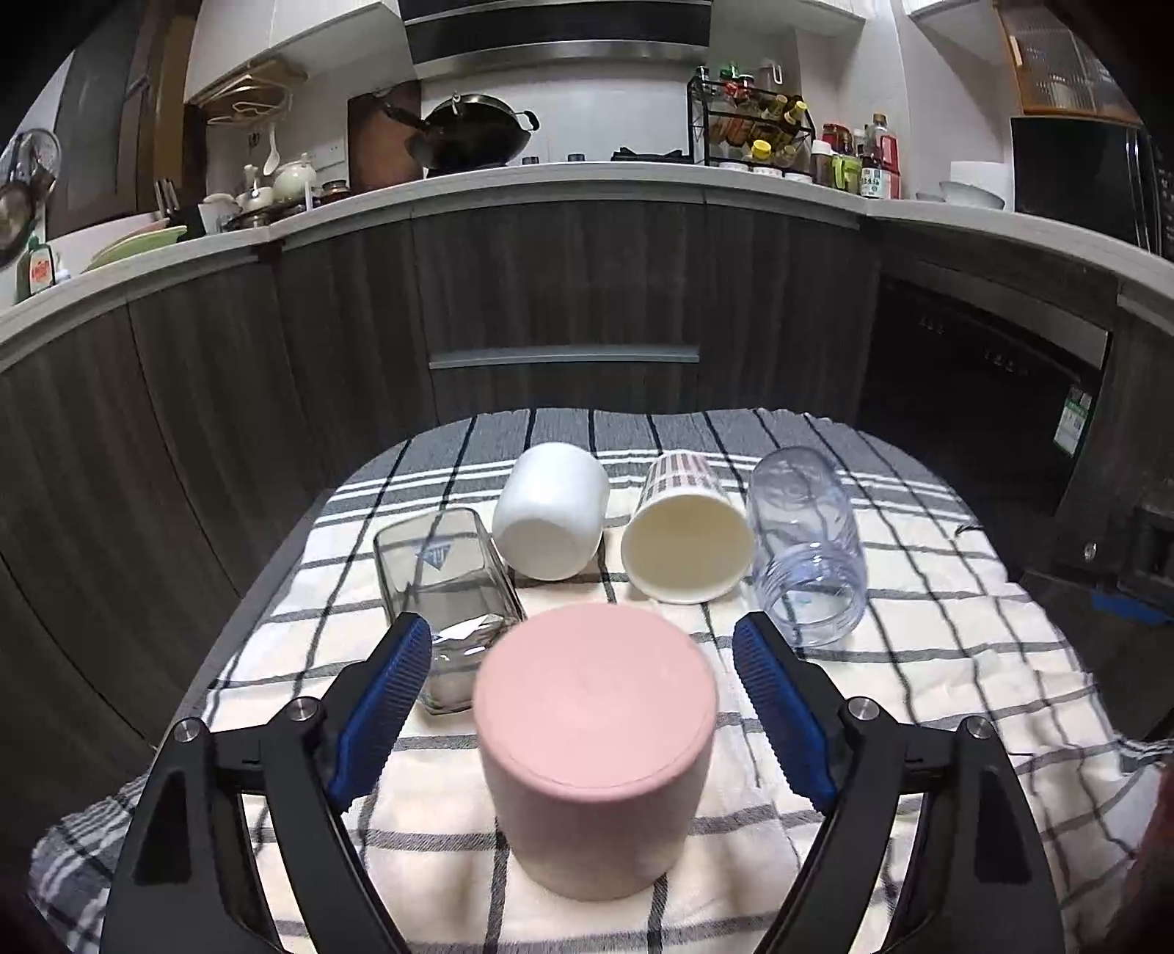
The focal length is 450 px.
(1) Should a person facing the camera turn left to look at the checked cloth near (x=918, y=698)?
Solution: Yes
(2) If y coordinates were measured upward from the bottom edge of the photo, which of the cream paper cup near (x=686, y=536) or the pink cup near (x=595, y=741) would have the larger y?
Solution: The cream paper cup
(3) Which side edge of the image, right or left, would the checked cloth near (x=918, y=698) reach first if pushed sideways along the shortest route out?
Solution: Right
